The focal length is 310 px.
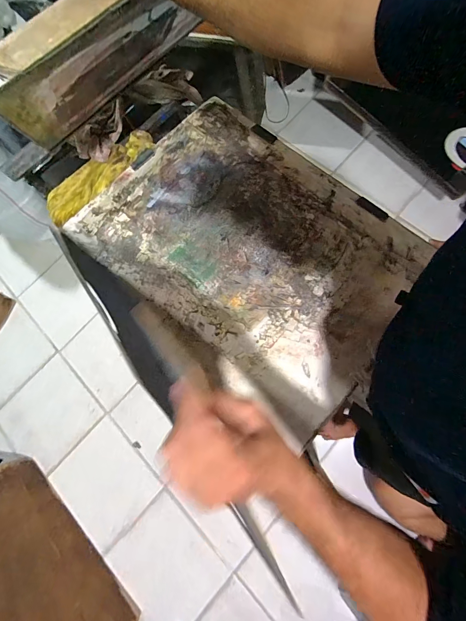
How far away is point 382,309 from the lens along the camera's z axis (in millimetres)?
669

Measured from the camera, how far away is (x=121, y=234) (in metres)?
0.806

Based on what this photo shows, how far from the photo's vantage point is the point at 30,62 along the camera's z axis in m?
0.323

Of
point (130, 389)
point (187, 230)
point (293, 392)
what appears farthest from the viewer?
point (130, 389)

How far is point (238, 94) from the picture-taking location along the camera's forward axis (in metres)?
1.458

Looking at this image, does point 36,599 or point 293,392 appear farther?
point 36,599

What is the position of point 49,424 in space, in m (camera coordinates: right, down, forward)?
(-0.850, 0.506, 1.642)

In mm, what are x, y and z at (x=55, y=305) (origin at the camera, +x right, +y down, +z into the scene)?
(-908, -53, 1701)

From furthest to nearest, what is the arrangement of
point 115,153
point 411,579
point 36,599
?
1. point 36,599
2. point 115,153
3. point 411,579

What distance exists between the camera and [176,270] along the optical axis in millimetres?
763

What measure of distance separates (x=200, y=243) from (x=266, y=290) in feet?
0.676

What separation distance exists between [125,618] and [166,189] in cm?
158.1

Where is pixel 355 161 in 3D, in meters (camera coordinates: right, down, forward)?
(0.717, -0.879, 1.634)

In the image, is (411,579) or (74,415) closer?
(411,579)

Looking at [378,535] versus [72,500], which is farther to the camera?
[72,500]

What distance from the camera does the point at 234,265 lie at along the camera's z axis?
740 millimetres

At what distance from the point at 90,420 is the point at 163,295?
1113 millimetres

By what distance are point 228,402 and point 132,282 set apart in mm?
565

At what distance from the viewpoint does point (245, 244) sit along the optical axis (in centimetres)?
74.6

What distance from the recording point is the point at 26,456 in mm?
1613

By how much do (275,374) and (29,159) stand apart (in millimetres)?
758

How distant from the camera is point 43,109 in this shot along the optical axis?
0.453m

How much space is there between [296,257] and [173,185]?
1.268ft
